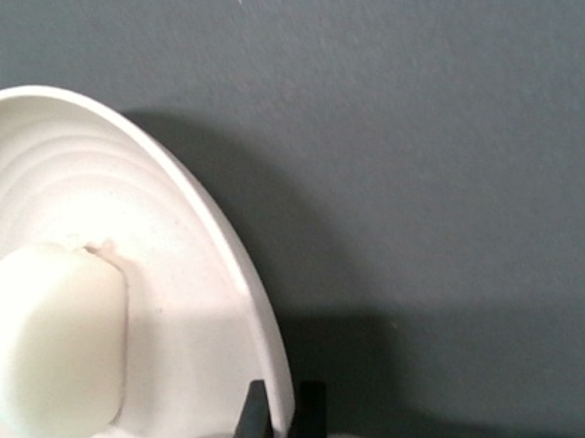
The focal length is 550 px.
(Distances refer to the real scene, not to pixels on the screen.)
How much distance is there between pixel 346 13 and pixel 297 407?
10.7 cm

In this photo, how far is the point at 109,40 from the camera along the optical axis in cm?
18.9

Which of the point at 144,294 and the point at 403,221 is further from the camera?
the point at 144,294

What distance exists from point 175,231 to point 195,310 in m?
0.026

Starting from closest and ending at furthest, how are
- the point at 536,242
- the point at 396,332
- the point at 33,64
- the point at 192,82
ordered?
1. the point at 536,242
2. the point at 396,332
3. the point at 192,82
4. the point at 33,64

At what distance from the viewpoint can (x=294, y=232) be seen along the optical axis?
16.6cm

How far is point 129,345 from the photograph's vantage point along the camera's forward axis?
0.622ft

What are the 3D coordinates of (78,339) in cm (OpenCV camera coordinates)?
(-6.8, 3.9, 17.6)

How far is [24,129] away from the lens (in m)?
0.180

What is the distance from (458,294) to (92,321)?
0.115 meters

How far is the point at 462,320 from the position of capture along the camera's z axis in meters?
0.145

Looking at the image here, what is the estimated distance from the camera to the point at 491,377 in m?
0.144

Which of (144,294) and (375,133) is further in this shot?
(144,294)

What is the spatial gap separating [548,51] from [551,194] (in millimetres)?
34

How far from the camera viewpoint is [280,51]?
6.31 inches

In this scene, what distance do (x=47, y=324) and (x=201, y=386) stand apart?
51 mm

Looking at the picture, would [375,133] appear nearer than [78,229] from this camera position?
Yes

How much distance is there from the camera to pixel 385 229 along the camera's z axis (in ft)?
0.499

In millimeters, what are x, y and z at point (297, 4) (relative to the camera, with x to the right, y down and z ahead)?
(2, -61, 156)

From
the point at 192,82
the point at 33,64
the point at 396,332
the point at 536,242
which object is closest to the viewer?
the point at 536,242

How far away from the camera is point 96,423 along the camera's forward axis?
184 millimetres

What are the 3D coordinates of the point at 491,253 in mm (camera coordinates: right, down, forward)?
(52, 9, 140)

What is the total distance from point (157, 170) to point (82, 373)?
7.2 centimetres
